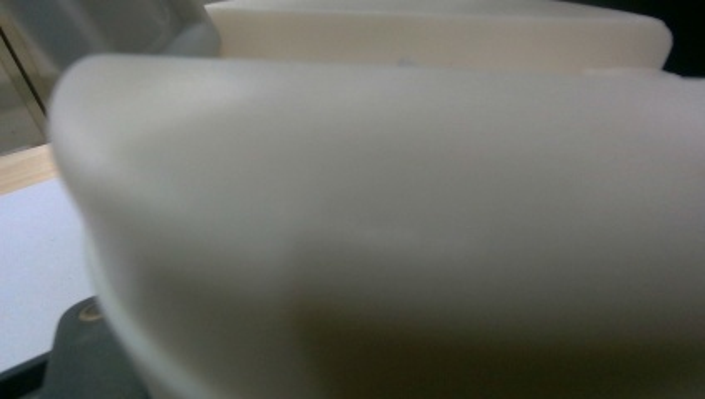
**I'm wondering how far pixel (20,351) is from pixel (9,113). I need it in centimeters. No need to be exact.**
Approximately 127 cm.

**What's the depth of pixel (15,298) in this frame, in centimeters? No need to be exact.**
Approximately 15 cm.

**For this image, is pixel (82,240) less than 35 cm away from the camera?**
Yes.

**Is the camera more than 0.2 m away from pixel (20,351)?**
No.

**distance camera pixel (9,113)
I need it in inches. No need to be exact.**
Approximately 40 in.

